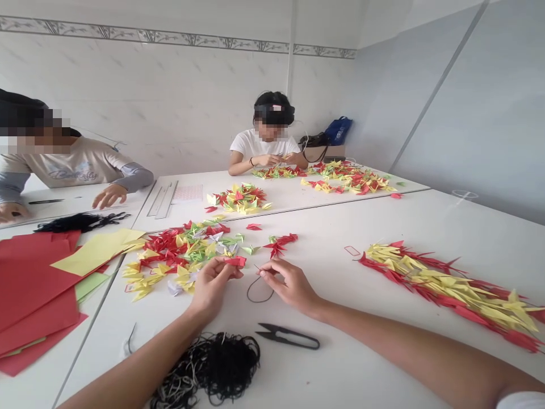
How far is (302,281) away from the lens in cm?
32.2

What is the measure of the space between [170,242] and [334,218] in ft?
1.703

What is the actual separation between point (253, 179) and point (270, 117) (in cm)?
37.2

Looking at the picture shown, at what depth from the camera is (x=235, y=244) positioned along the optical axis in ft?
1.589

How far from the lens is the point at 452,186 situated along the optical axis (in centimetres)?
163.9

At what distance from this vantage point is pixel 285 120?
2.625ft

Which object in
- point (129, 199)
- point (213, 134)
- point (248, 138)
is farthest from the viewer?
point (213, 134)

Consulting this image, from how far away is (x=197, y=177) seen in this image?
989mm

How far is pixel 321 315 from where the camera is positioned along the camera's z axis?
28.8 centimetres

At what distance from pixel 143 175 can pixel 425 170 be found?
2160mm

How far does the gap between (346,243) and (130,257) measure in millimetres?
570

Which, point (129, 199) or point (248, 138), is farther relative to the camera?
point (248, 138)

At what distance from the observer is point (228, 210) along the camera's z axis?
0.638m

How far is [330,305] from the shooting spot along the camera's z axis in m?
0.299

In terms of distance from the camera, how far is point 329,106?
188.8 centimetres

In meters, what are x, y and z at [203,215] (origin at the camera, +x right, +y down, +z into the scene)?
(-0.238, 0.051, 0.606)

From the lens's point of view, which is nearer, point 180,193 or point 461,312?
point 461,312

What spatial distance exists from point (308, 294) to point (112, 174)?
46.01 inches

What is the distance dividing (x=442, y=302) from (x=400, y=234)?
249 millimetres

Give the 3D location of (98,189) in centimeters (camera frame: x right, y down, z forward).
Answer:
(-84.7, -9.7, 84.1)

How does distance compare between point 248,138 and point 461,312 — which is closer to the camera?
point 461,312

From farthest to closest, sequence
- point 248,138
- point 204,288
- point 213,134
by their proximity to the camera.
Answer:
1. point 213,134
2. point 248,138
3. point 204,288

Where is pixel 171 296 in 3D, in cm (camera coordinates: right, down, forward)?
(-20.0, 24.1, 34.7)
